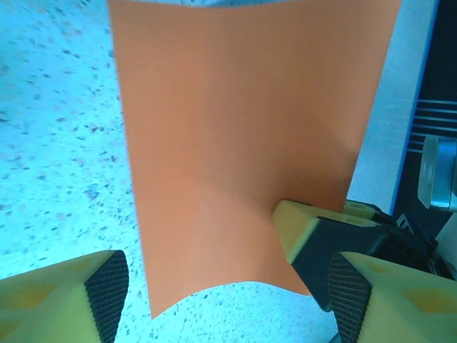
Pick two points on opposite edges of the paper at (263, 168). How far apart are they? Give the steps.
Actual size ~ 20.0 cm
Endpoints: (256, 6), (268, 283)
Size in pixels = sqrt((268 - 256)**2 + (283 - 6)**2) = 277 px
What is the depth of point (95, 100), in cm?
15.2
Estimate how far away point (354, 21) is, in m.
0.181
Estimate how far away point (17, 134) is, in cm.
13.0
